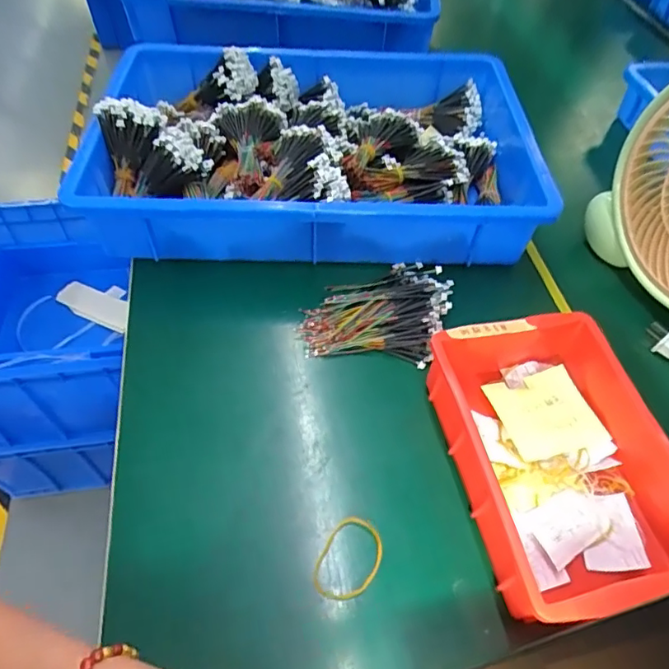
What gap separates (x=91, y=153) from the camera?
487 mm

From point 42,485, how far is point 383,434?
98.1 cm

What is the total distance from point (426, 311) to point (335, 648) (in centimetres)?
27.7

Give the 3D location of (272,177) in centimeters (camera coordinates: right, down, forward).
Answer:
(-6.6, -16.8, 55.0)

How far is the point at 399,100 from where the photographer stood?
0.654 m

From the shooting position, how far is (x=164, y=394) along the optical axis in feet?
1.335

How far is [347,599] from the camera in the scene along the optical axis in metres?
0.331

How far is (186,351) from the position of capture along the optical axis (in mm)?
437

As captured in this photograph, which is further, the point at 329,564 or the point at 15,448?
the point at 15,448

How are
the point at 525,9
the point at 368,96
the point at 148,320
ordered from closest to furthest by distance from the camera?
the point at 148,320, the point at 368,96, the point at 525,9

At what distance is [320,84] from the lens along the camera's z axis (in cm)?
63.4

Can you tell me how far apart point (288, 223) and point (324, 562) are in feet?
0.930

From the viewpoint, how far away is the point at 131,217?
1.466ft

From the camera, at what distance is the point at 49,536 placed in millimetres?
1065

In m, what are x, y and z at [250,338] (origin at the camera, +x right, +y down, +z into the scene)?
(-0.075, 0.003, 0.459)

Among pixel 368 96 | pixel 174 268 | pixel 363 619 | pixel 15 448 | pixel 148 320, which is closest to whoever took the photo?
pixel 363 619

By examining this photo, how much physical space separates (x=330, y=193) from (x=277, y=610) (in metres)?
0.339

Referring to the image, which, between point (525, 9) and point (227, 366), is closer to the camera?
point (227, 366)

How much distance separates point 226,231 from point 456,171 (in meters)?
0.259

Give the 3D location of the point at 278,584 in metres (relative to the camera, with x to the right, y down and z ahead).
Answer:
(-0.036, 0.162, 0.334)

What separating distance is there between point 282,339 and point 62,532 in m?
0.904

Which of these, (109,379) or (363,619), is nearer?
(363,619)

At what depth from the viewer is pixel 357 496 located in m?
0.372
